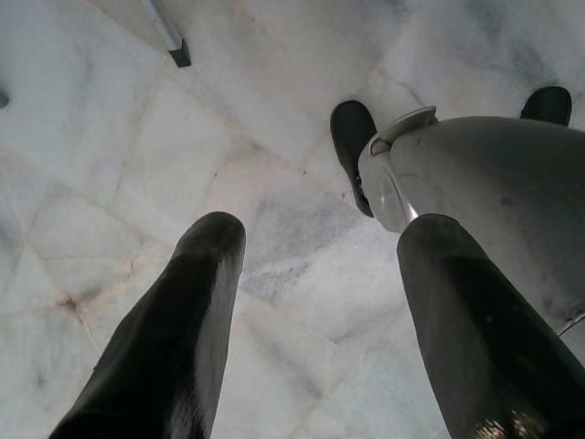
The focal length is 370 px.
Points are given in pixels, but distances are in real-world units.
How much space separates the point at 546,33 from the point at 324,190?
15.88 inches

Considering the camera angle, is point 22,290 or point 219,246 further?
point 22,290

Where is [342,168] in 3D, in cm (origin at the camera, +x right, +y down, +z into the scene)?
(8.3, -8.6, 60.6)

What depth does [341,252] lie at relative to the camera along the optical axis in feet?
2.115

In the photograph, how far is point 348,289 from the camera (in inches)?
26.08

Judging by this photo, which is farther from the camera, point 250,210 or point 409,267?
point 250,210

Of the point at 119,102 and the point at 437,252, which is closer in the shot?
the point at 437,252

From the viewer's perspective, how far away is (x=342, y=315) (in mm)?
677

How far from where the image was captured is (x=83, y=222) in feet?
2.141

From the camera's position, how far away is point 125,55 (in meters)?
0.562

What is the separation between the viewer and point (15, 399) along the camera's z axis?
0.786 m

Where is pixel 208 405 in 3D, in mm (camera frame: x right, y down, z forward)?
(-16, 36, 71)

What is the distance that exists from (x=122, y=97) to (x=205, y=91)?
135 millimetres

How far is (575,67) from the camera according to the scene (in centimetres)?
54.7

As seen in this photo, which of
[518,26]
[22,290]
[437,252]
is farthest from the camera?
[22,290]

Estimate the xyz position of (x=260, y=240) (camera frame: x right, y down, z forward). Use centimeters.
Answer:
(-5.7, 3.4, 64.8)

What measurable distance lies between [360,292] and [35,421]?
2.549 ft

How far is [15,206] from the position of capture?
25.55 inches

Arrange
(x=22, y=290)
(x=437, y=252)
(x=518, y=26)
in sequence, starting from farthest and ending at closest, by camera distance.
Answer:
(x=22, y=290) > (x=518, y=26) > (x=437, y=252)

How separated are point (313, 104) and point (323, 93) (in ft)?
0.071

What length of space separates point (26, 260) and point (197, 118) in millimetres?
434

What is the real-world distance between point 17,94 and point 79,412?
71.6 centimetres

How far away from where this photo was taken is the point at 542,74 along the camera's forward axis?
0.553 meters
